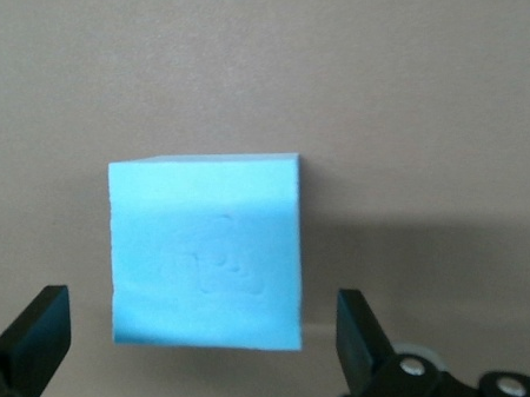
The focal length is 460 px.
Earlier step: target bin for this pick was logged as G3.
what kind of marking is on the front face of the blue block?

a faint embossed outline

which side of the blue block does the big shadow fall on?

The big shadow falls to the right of the block.

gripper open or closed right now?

It's open, with the two black fingers spread apart.

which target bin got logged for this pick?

The target bin was logged as G3.

